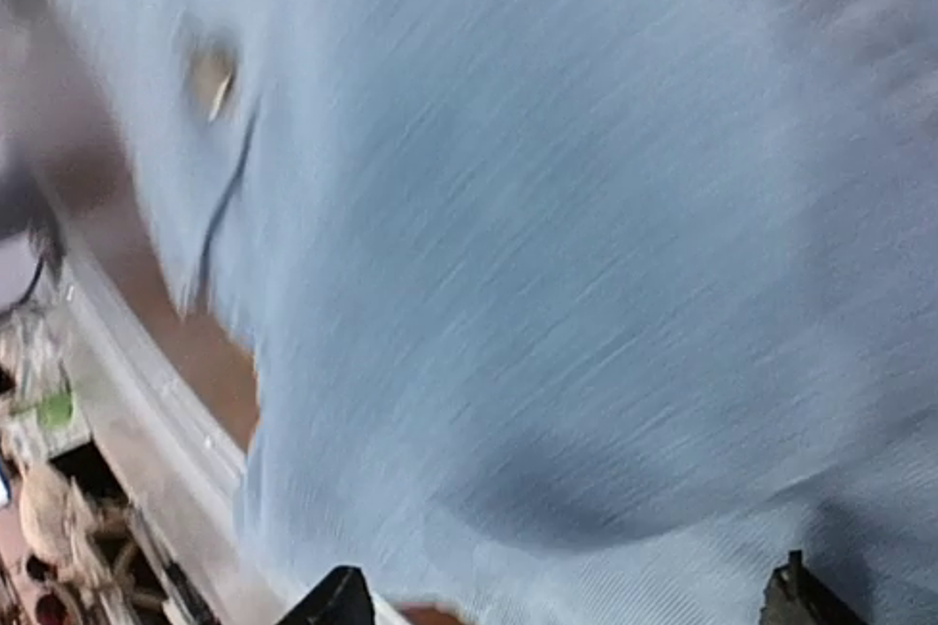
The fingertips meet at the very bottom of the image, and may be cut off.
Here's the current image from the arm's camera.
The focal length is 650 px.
how far is the pale grey-blue garment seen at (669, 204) in front of gripper along the direction its pointing
Answer: ~0.03 m
left or right of the jaws: the pale grey-blue garment
Answer: right
